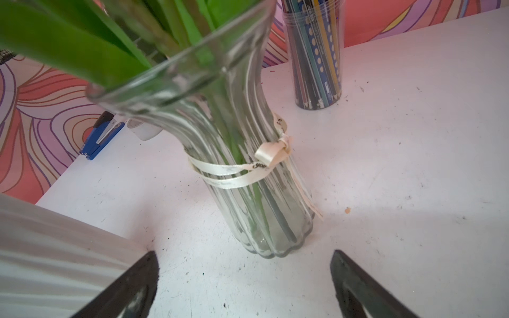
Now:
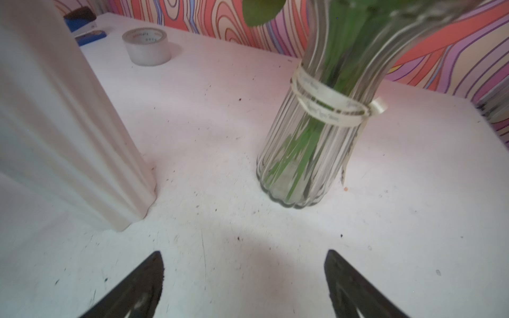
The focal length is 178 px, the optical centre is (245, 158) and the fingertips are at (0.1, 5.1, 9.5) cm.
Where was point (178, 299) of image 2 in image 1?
out of view
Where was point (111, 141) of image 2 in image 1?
[67, 257]
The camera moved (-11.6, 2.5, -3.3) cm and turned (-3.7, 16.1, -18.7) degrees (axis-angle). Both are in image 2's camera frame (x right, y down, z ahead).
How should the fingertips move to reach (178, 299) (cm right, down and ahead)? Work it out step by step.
Match in image 1: out of view, so can't triangulate
Depth ≈ 17.9 cm
Right of the camera ≈ -6.7 cm
Down from the camera ≈ 13.2 cm
Offset = (right, down, depth) − fingertips = (-6.7, 13.2, 17.9) − (0.1, 5.1, 9.5) = (-6.8, 8.1, 8.4) cm
Between the fingers? no
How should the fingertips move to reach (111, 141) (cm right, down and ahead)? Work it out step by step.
Match in image 1: (67, 257)
Lens distortion: small
With the camera's turn undone = (67, 257) rotated by (3.7, -16.1, 18.7) degrees = (-106, 187)
Parallax in x = -106 − 111 = -217 px
Pixels from centre = -106 − 245 = -351 px
Depth = (focal length × move right − pixels from centre × move ahead) ÷ parallax = (178 × (-11.6) − (-351) × (-3.3)) ÷ (-217) = (-2064.8 − 1158.3) ÷ (-217) = -3223.1 ÷ (-217) = 14.9 cm
Right of the camera = (x − centre x) × depth ÷ focal length = (111 − 245) × 14.9 ÷ 178 = -11.2 cm
Down from the camera = (y − centre y) × depth ÷ focal length = (141 − 158) × 14.9 ÷ 178 = -1.4 cm
Offset = (right, down, depth) − fingertips = (-11.2, -1.4, 14.9) − (0.1, 5.1, 9.5) = (-11.3, -6.5, 5.4) cm
Between the fingers? no
